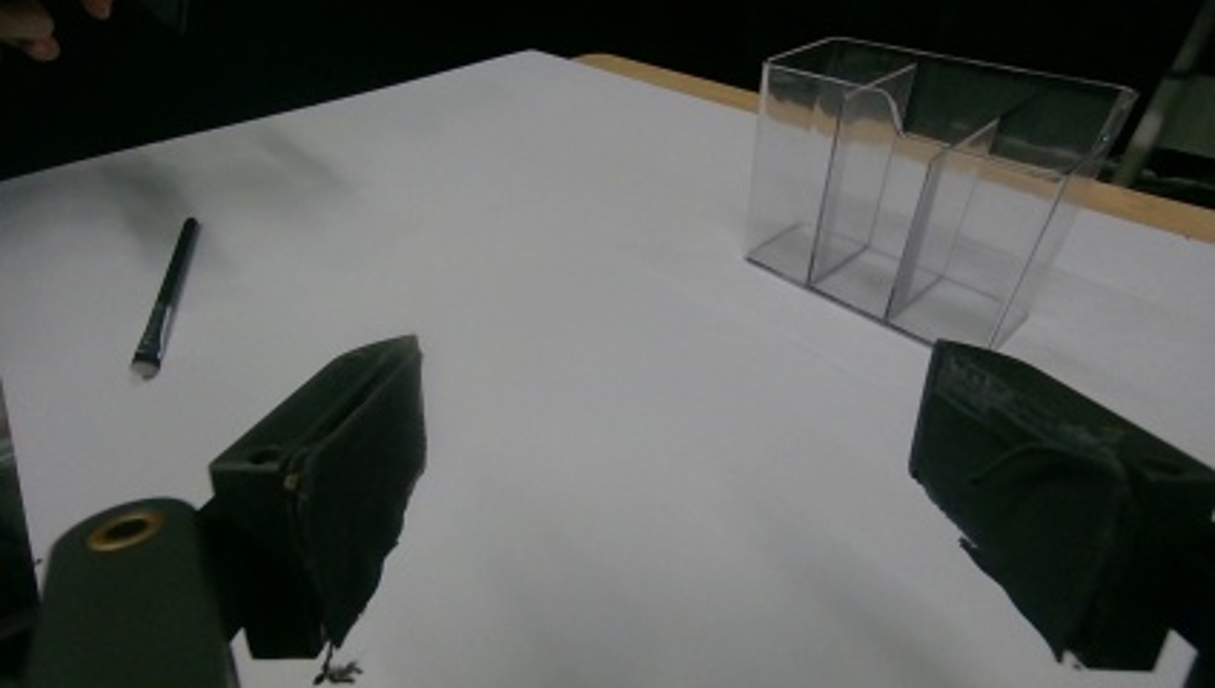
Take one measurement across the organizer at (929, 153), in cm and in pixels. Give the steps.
True size ≈ 12.1 cm
Edge pixels: (906, 329), (954, 58)
Size in the image = √((954 - 906)² + (329 - 58)²) = 275 px
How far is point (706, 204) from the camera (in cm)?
38.9
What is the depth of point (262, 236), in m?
0.378
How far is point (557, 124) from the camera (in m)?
0.507
